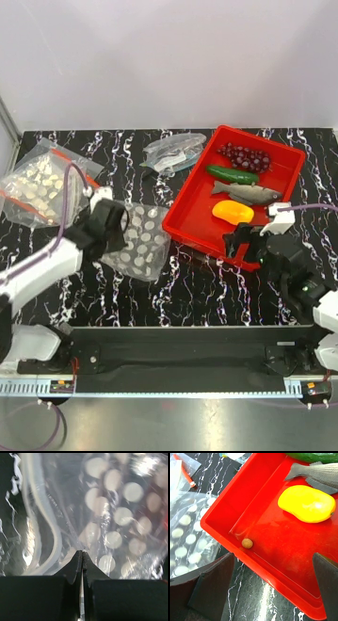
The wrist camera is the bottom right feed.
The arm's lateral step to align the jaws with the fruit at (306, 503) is 61 mm right.
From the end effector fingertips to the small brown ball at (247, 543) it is 161 mm.
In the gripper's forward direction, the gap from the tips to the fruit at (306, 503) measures 128 mm.
